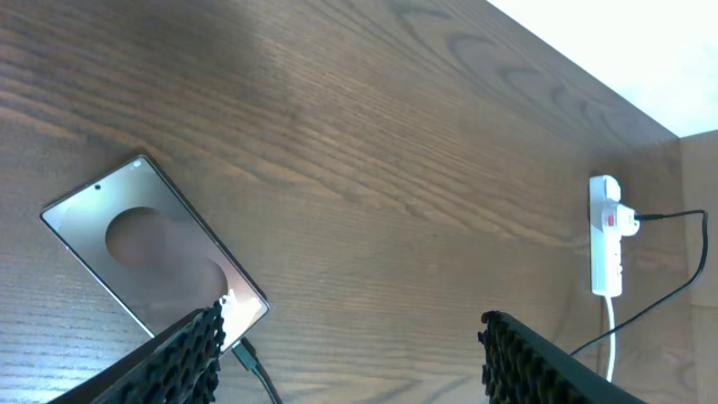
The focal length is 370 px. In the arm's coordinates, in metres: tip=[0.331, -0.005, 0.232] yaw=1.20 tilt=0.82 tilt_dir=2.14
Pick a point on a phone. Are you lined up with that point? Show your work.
Phone: at (152, 247)
Spot straight below the gripper: (201, 286)
Gap right in the image ≈ -0.038 m
Gap up in the image ≈ 0.028 m
Image right, in the arm's axes = (cos(yaw), sin(yaw)) = (cos(1.20), sin(1.20)) = (0.362, 0.932)
Image up, in the arm's axes = (-sin(yaw), cos(yaw)) = (-0.932, 0.362)
Move = gap right * image right + gap up * image up = -0.038 * (0.362, 0.932) + 0.028 * (-0.932, 0.362) = (-0.040, -0.025) m
Goal = tip + move = (0.331, -0.005) + (-0.040, -0.025) = (0.291, -0.030) m
Distance to move = sqrt((-0.040)^2 + (-0.025)^2) = 0.047 m
Lined up (within 0.02 m)? 0.047 >= 0.02, so no
